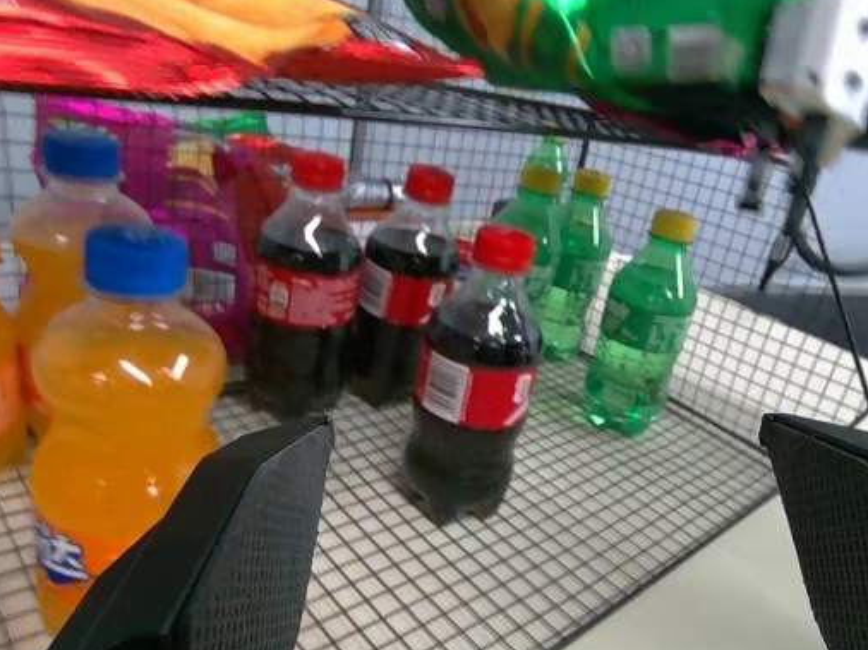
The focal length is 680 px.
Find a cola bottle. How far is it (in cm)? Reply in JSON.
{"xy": [481, 350], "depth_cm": 32.0}
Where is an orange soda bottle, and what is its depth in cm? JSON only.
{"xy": [131, 367], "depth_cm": 20.6}
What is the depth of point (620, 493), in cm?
42.4
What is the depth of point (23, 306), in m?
0.297
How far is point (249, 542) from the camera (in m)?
0.072
